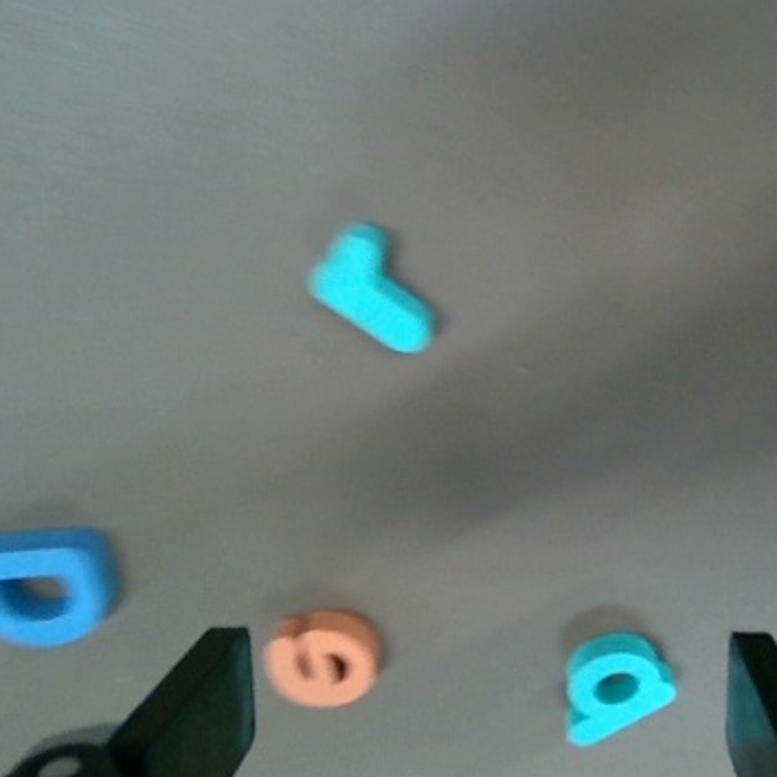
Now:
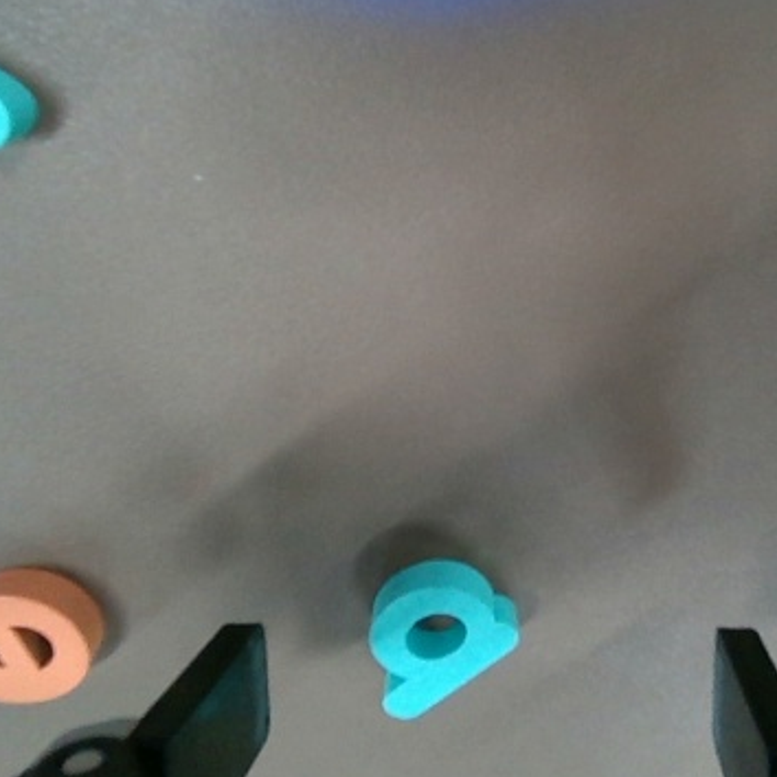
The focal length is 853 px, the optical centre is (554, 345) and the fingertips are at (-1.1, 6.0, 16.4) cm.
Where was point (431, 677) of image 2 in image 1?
[608, 716]
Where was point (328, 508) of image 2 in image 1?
[552, 589]
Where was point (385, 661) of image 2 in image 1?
[576, 703]
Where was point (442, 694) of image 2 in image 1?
[615, 729]
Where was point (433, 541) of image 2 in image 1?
[620, 618]
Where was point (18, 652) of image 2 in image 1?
[325, 671]
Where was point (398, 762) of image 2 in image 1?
out of view
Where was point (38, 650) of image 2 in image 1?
[337, 670]
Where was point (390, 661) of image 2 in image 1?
[579, 703]
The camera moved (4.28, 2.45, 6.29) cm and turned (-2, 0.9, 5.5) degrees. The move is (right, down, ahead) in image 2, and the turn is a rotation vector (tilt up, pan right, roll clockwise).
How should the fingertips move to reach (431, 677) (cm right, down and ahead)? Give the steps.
In image 1: (608, 716)
Lens distortion: small
Corrected for the turn = (608, 716) rotated by (2, -0.9, -5.5) degrees = (627, 675)
Parallax in x = 627 - 431 = 196 px
Pixels from centre = 627 - 554 = 73 px
Depth = (focal length · move right - pixels from centre · move ahead) / parallax = (853 · 4.28 - 73 · 6.29) / 196 = (3650.84 - 459.17) / 196 = 3191.67 / 196 = 16.3 cm
Right of the camera = (x - centre x) · depth / focal length = (431 - 554) · 16.3 / 853 = -2.4 cm
Down from the camera = (y - centre y) · depth / focal length = (677 - 345) · 16.3 / 853 = 6.3 cm
Offset = (right, down, depth) - fingertips = (-2.4, 6.3, 16.3) - (-1.1, 6.0, 16.4) = (-1.3, 0.3, -0.1) cm
Between the fingers? yes
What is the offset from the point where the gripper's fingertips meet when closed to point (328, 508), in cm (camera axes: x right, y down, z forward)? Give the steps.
In image 1: (552, 589)
Lens distortion: small
Corrected for the turn = (552, 589) rotated by (2, -0.9, -5.5) degrees = (560, 557)
Parallax in x = 560 - 328 = 232 px
Pixels from centre = 560 - 554 = 6 px
Depth = (focal length · move right - pixels from centre · move ahead) / parallax = (853 · 4.28 - 6 · 6.29) / 232 = (3650.84 - 37.74) / 232 = 3613.1 / 232 = 15.6 cm
Right of the camera = (x - centre x) · depth / focal length = (328 - 554) · 15.6 / 853 = -4.1 cm
Down from the camera = (y - centre y) · depth / focal length = (508 - 345) · 15.6 / 853 = 3.0 cm
Offset = (right, down, depth) - fingertips = (-4.1, 3.0, 15.6) - (-1.1, 6.0, 16.4) = (-3.0, -3.0, -0.8) cm
Between the fingers? no
